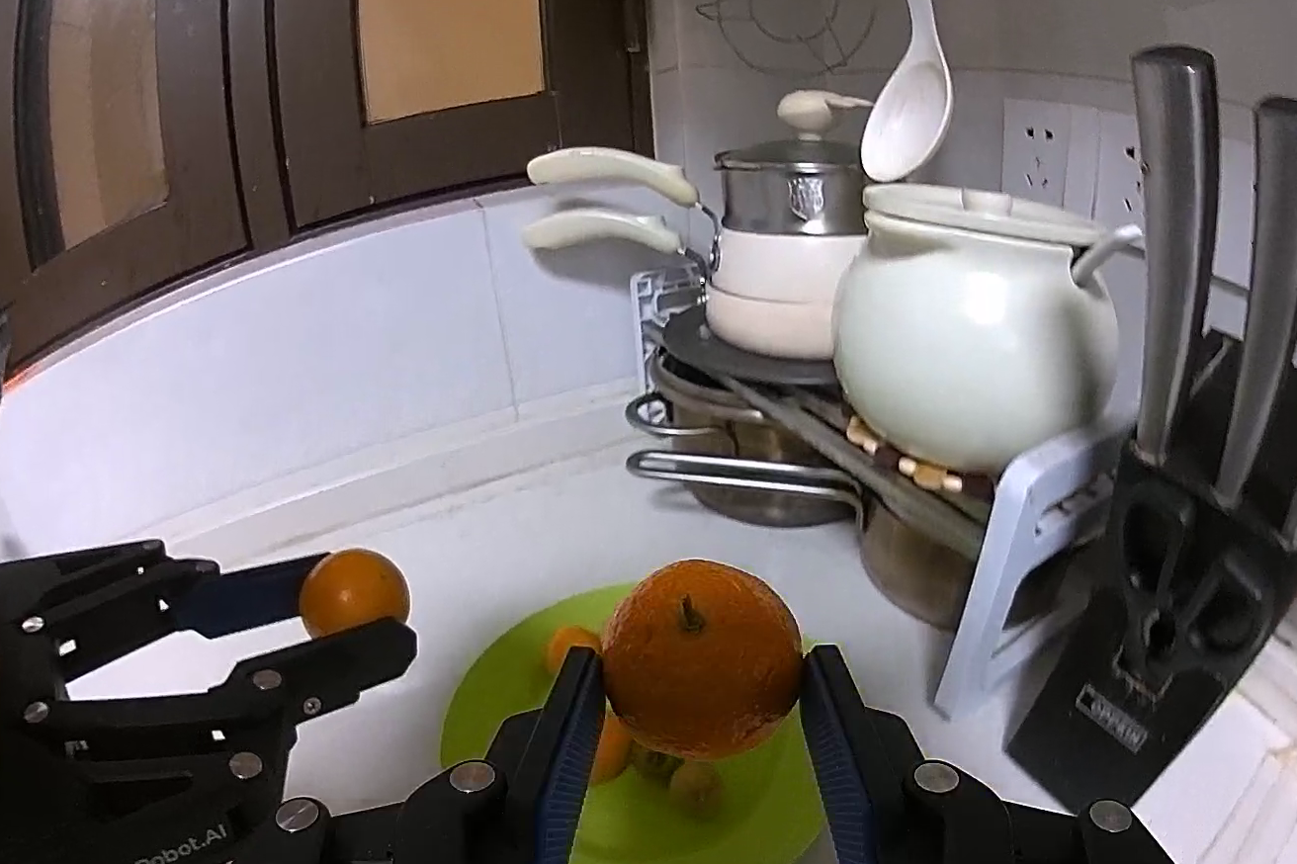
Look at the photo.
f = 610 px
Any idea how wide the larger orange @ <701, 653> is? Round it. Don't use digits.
Four centimetres.
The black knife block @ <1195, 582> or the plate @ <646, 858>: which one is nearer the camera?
The black knife block.
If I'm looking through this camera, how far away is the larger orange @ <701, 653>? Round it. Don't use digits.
Ten centimetres.
